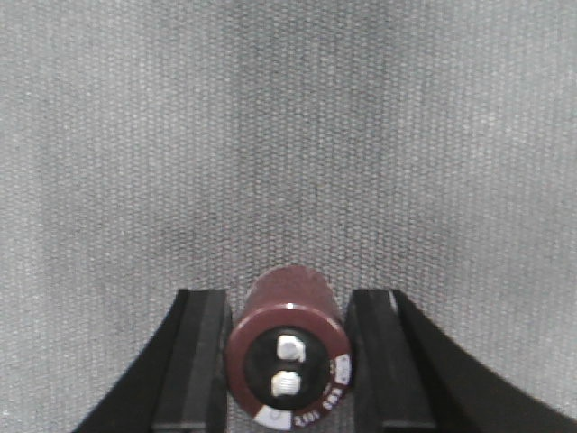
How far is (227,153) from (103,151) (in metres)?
0.040

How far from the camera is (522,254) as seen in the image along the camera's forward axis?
0.141 metres

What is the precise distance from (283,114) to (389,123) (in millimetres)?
33

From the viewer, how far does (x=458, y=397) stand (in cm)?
6.7

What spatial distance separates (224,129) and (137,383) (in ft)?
0.270

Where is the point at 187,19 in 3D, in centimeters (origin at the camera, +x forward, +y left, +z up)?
(13.5, 3.0, 5.5)

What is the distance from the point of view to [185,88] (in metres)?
0.137

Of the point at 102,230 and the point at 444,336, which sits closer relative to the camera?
the point at 444,336

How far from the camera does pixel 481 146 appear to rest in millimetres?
139

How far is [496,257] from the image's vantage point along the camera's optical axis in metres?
0.142

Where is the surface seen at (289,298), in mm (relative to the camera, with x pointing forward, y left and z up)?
(101, -1, -22)

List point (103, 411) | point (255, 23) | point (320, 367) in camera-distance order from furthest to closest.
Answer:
point (255, 23)
point (320, 367)
point (103, 411)

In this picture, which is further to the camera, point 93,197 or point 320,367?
point 93,197

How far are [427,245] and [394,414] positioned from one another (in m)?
0.078

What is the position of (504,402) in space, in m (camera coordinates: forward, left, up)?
(0.067, -0.033, -0.030)

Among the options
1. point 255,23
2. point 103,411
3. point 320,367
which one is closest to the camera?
point 103,411

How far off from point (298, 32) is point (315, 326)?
90 mm

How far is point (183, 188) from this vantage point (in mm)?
143

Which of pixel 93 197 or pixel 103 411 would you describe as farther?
pixel 93 197

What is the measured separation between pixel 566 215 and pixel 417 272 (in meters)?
0.049

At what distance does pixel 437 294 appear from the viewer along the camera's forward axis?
0.144 metres

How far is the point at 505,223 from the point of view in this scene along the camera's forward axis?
0.462 ft

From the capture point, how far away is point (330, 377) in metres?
0.096
